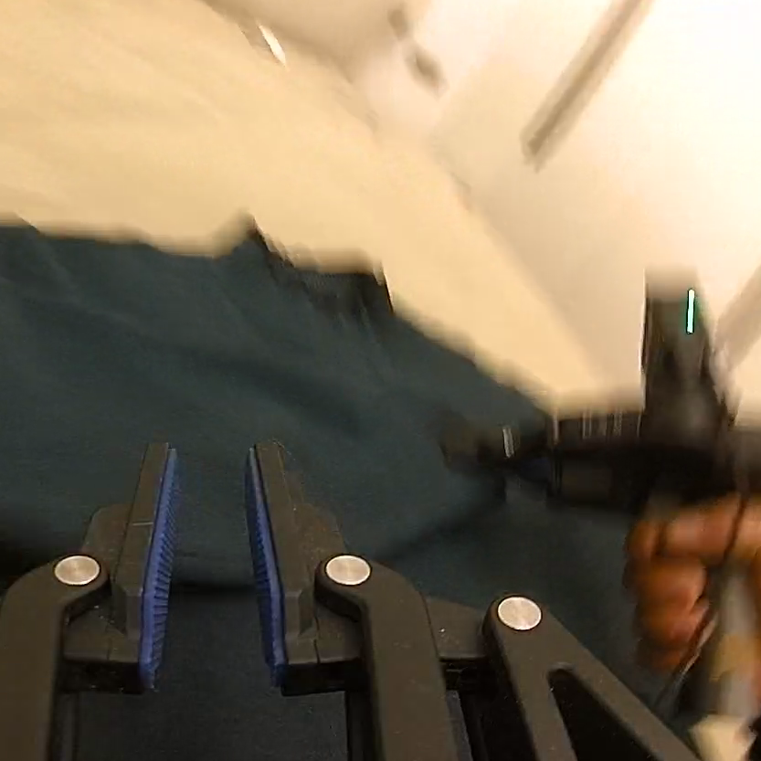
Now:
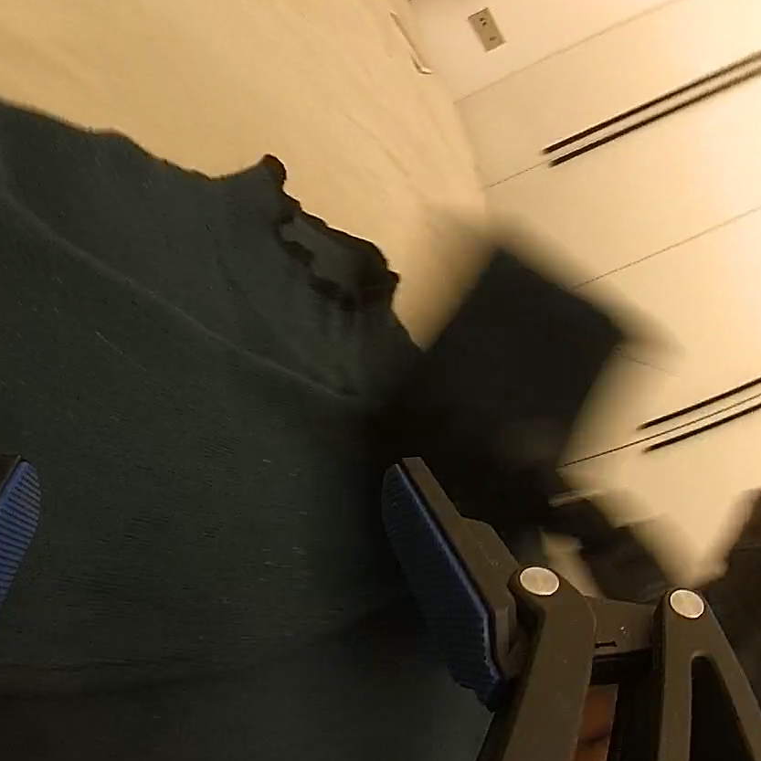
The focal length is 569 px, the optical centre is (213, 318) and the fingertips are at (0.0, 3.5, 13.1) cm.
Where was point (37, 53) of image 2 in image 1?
[56, 203]
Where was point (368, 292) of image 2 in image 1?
[367, 297]
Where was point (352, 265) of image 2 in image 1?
[344, 280]
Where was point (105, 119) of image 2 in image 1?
[119, 228]
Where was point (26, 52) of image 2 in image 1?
[47, 204]
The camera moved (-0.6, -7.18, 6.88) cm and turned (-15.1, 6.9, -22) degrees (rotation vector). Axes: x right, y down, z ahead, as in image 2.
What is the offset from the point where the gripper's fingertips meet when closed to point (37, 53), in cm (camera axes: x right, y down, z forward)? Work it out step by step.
Match in image 1: (56, 203)
Lens distortion: too large to triangulate
Depth ≈ 20.7 cm
Right of the camera ≈ -7.2 cm
Down from the camera ≈ -10.9 cm
From the fingertips = (right, down, depth) − fingertips = (-7.2, -10.9, 20.7) − (0.0, 3.5, 13.1) = (-7.2, -14.4, 7.6) cm
Would closing now pinch that exact spot? no
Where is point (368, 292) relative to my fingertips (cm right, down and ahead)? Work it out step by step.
Match in image 1: (367, 297)
Lens distortion: small
Without the rotation = (367, 297) rotated by (15.1, -6.9, 22) degrees = (326, 196)
Disparity in y = 196 − 292 = -96 px
Pixels from centre = 196 − 318 = -122 px
Depth = (focal length × move down − pixels from centre × move ahead) ÷ disparity = (569 × (-7.18) − (-122) × 6.88) ÷ (-96) = (-4085.42 − (-839.36)) ÷ (-96) = -3246.06 ÷ (-96) = 33.8 cm
Right of the camera ≈ 9.5 cm
Down from the camera ≈ -1.6 cm
From the fingertips = (right, down, depth) − fingertips = (9.5, -1.6, 33.8) − (0.0, 3.5, 13.1) = (9.5, -5.1, 20.7) cm
Would closing now pinch that exact spot? no
